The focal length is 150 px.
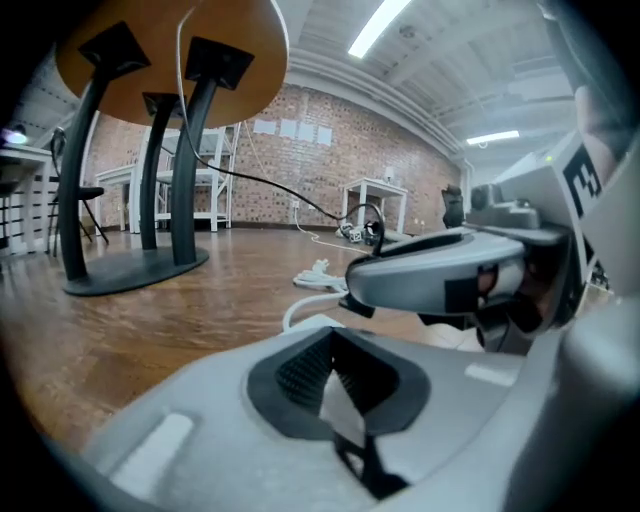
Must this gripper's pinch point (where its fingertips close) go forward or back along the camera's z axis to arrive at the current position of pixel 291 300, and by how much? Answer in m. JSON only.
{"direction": "forward", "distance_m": 0.155}

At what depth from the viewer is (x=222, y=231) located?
1285 millimetres

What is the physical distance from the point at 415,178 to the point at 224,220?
326.7 centimetres

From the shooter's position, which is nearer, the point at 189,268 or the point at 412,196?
the point at 189,268

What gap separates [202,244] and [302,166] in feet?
5.377

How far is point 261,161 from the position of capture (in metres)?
1.626

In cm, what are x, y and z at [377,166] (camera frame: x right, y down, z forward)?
(88.8, -144.6, 216.8)

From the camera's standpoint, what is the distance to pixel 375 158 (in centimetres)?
212.2

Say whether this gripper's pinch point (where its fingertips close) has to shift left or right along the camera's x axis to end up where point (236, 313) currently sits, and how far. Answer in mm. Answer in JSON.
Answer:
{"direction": "left", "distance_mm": 142}

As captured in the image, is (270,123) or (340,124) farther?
(340,124)

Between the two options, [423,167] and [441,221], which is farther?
[441,221]

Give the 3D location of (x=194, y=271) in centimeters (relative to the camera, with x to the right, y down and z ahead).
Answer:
(-34.7, 4.5, 33.2)

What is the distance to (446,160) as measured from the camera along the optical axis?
2747mm

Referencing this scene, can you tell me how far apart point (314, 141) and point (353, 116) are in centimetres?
84.9

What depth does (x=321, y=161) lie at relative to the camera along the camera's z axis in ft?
6.143

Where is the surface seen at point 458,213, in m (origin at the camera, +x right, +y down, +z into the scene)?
(1.972, -0.605, 1.710)

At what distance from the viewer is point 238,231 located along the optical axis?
1.387 meters

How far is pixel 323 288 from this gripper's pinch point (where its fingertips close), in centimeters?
21.8

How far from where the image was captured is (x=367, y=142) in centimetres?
200.7

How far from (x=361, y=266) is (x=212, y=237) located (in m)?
1.139

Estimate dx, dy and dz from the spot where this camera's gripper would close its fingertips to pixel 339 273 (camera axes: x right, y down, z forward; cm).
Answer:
(3.9, 0.0, 31.8)

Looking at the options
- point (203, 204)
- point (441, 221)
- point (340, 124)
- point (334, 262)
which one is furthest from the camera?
point (441, 221)

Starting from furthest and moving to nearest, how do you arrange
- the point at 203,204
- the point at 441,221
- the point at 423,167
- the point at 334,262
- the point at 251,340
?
the point at 441,221, the point at 423,167, the point at 203,204, the point at 334,262, the point at 251,340

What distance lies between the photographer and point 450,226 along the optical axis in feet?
6.121

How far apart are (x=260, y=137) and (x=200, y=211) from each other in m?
1.190

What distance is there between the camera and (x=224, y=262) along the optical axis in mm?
431

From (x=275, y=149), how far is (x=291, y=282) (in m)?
1.989
